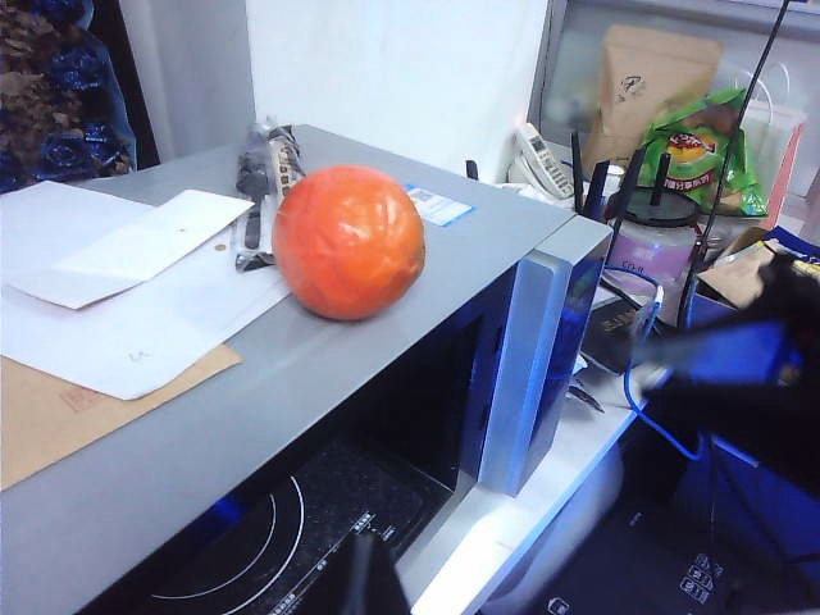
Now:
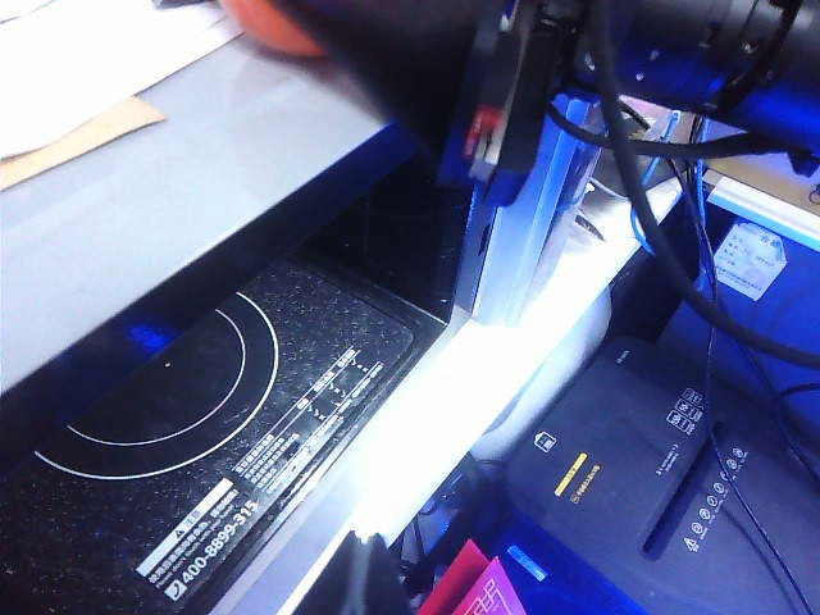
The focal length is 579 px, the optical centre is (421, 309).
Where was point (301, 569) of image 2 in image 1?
out of view
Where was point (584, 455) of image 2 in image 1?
out of view
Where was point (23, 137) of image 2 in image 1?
[150, 378]
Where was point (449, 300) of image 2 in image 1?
[455, 468]
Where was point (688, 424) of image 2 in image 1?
[702, 592]
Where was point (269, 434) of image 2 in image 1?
[291, 593]
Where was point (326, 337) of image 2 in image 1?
[345, 501]
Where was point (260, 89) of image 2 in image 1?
[307, 334]
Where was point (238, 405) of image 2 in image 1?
[267, 565]
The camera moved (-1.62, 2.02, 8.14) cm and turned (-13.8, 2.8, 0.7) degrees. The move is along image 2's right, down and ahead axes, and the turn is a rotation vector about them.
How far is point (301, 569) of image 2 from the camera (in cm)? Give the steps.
In image 1: out of view, so can't triangulate
Estimated depth ≈ 33.0 cm
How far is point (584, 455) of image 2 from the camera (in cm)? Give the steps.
In image 1: out of view, so can't triangulate
Estimated depth ≈ 68.9 cm
